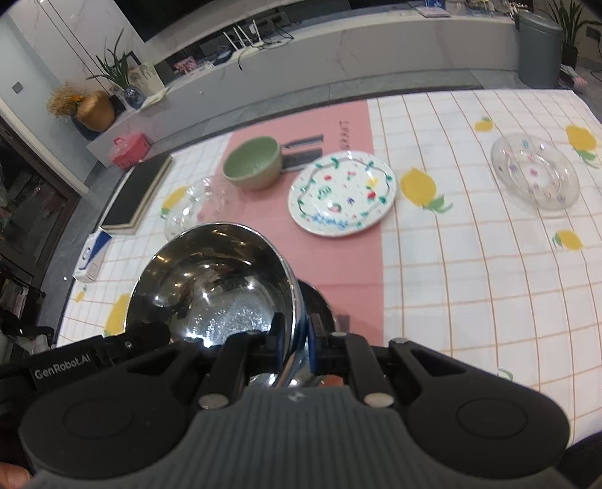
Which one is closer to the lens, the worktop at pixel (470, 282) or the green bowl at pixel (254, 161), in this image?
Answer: worktop
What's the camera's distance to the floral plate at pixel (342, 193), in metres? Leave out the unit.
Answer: 0.371
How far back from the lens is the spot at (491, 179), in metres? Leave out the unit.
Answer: 0.303
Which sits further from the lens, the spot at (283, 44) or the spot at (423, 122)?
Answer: spot at (283, 44)
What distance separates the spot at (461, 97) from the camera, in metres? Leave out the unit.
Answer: 0.398
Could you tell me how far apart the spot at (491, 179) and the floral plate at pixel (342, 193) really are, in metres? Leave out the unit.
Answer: 0.212
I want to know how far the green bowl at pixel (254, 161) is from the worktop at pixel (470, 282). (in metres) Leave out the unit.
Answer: 0.366
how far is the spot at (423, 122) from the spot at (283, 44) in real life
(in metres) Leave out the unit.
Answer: 1.176
